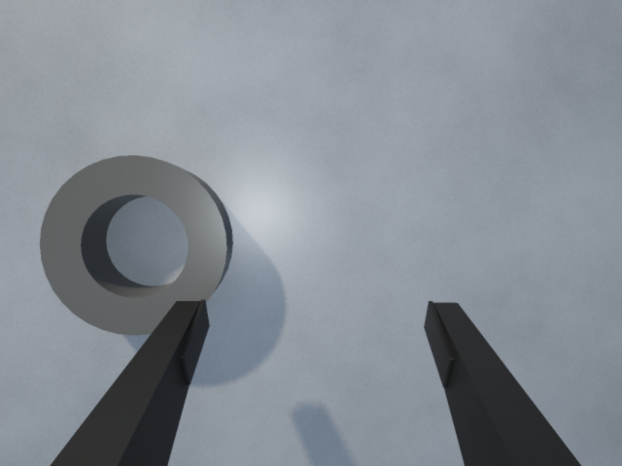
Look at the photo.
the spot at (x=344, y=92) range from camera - 148 mm
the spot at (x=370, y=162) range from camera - 151 mm
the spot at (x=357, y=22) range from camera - 147 mm
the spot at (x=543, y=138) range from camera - 156 mm
